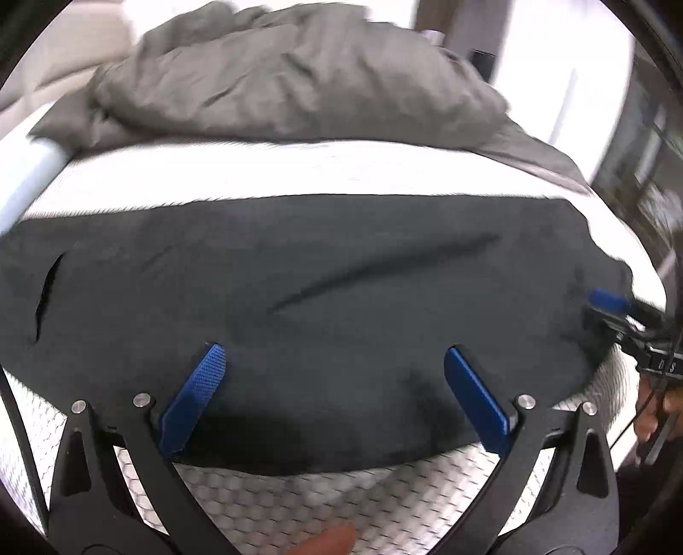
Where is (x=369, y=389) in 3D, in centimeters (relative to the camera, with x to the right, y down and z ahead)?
(2.0, 6.1, 13.2)

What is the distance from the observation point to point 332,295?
18.1cm

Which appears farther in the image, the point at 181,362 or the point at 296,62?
the point at 296,62

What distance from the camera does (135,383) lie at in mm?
110

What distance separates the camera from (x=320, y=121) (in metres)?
0.43

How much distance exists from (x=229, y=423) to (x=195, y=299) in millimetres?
90

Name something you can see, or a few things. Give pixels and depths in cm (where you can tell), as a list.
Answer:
- pocket slit [48, 294]
- rumpled grey blanket [290, 81]: 39.1 cm
- white mattress [265, 175]: 34.1 cm

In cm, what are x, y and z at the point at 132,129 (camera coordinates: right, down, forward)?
(-42.1, -31.0, 36.3)

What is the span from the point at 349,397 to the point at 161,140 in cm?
56.8

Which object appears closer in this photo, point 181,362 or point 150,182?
point 181,362

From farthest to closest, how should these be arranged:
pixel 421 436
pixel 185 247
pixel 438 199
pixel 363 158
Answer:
1. pixel 363 158
2. pixel 438 199
3. pixel 185 247
4. pixel 421 436

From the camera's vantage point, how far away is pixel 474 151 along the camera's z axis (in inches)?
20.54

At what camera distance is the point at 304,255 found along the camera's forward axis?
20.7 centimetres

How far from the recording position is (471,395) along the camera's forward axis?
83mm

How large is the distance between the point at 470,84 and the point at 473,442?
0.61 meters

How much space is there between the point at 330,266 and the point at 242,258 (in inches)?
2.74

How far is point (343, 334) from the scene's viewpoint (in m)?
0.16

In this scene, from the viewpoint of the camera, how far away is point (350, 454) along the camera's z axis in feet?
0.35
